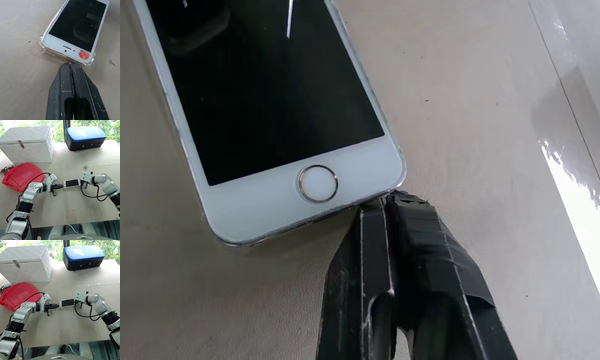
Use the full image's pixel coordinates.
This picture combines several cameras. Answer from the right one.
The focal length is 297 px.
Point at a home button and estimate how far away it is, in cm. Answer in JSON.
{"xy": [317, 183], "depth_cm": 8.7}
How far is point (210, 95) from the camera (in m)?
0.08
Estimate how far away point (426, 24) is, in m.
0.14
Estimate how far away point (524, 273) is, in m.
0.13
